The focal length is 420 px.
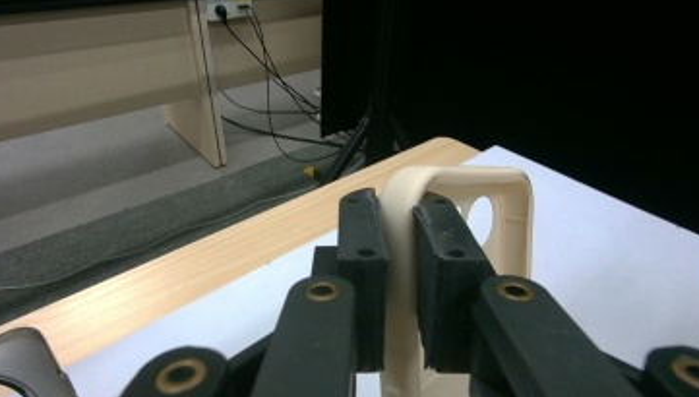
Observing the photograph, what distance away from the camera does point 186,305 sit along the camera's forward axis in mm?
394

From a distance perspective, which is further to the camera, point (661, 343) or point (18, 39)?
point (18, 39)

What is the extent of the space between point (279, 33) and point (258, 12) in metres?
0.12

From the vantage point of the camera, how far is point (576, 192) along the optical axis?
0.53 meters

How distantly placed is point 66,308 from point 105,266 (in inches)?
41.22

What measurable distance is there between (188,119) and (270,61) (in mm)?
462

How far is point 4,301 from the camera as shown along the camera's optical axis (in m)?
1.19

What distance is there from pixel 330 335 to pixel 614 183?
1119 mm

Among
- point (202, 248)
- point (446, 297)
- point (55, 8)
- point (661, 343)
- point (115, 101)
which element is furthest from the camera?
point (115, 101)

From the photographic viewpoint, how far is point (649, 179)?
917 millimetres

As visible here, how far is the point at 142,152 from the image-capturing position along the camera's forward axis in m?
1.87

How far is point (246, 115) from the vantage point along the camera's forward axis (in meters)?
2.18

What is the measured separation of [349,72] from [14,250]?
124.2cm

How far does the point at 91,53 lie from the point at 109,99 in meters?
0.16

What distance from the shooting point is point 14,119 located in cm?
125.2

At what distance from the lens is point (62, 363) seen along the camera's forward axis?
344 millimetres

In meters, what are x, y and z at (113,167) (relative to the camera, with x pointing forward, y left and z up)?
(1.756, 0.986, 0.130)

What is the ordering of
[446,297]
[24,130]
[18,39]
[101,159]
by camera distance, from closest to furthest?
[446,297] → [18,39] → [24,130] → [101,159]

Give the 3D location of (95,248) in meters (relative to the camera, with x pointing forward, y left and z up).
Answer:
(1.366, 0.823, -0.163)

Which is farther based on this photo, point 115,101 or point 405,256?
point 115,101

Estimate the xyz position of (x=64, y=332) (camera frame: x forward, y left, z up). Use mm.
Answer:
(368, 249, -117)

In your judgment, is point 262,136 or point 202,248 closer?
point 202,248

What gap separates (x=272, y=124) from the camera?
2091mm
